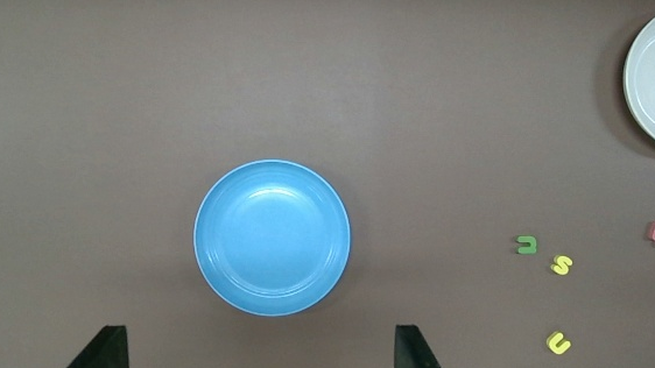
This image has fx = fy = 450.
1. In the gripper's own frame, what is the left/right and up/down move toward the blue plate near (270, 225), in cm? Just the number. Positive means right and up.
[-1.7, -5.5]
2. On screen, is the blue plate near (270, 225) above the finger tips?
yes
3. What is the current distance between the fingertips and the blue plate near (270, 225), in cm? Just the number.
42.3
